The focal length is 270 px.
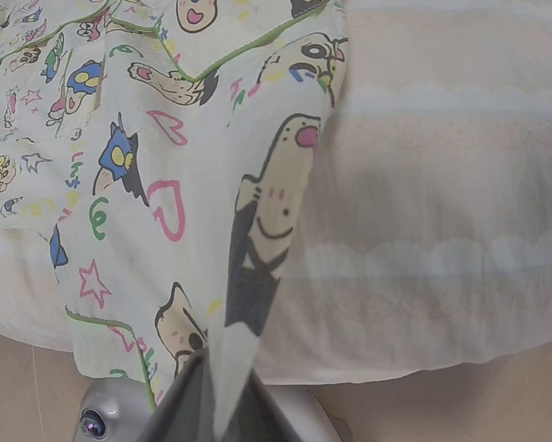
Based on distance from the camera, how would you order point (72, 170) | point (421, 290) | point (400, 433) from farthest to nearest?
point (400, 433)
point (72, 170)
point (421, 290)

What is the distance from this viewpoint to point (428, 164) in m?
0.12

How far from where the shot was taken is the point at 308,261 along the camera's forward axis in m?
0.12

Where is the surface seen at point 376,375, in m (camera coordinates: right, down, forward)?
(0.056, 0.080, 0.134)

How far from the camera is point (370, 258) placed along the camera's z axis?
12.0cm

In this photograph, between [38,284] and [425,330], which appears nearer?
[425,330]

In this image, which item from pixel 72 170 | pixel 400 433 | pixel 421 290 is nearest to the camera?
pixel 421 290

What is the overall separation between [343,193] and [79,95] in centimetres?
18.9

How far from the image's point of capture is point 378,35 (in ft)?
0.45

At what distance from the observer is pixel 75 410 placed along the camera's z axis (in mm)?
558

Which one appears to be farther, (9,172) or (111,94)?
(9,172)

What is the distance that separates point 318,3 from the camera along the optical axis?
122mm

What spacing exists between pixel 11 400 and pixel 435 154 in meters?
1.33

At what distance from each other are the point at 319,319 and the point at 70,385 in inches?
34.71

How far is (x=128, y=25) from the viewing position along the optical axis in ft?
0.46

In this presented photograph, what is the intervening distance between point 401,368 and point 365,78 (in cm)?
14.6

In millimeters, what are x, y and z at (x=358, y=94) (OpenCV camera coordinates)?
(44, -63, 131)

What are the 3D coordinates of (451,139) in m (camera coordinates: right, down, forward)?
(0.087, -0.038, 0.122)

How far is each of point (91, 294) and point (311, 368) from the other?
0.403ft

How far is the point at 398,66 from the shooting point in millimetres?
132

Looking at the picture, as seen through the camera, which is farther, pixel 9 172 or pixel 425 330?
pixel 9 172

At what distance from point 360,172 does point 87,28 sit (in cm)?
27.4

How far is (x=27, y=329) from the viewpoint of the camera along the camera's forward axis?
0.16 m
